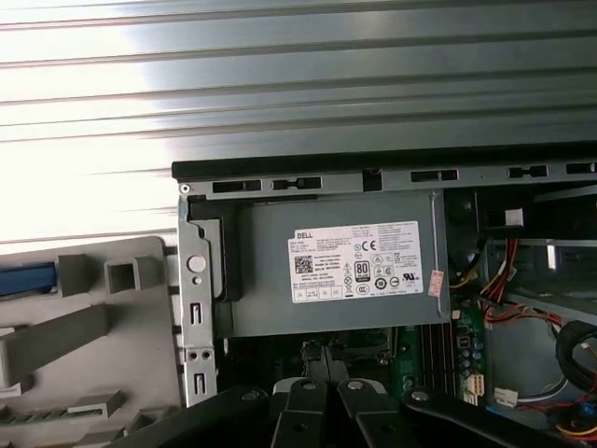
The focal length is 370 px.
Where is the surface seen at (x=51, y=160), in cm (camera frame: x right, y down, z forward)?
(-24.9, -6.9, 36.9)

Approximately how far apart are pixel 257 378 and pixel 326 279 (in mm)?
185

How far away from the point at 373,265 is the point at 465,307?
0.630 feet

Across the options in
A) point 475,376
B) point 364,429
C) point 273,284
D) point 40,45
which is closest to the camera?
point 364,429

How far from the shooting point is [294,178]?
206mm

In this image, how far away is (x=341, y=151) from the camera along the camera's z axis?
374 millimetres

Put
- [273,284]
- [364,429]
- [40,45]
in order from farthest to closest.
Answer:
[40,45], [273,284], [364,429]

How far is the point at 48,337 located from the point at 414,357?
313mm

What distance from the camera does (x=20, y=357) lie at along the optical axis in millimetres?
236

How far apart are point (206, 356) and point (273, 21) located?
0.33 metres

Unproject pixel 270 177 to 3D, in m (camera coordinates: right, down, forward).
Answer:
(-0.015, -0.028, 0.206)

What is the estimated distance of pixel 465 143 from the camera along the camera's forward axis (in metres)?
0.38

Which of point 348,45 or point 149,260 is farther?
point 348,45

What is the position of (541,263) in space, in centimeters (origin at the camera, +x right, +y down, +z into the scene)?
(24.5, 3.5, 36.8)

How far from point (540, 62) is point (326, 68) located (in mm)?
224

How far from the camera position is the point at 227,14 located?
37.5cm

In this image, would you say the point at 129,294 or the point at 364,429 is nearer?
the point at 364,429

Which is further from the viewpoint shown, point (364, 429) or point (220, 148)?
point (220, 148)

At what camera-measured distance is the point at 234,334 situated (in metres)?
0.21

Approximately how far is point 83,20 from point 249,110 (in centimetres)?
19.4

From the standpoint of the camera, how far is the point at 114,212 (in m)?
0.37

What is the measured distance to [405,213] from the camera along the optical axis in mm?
217

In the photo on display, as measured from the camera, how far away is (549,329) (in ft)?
1.18
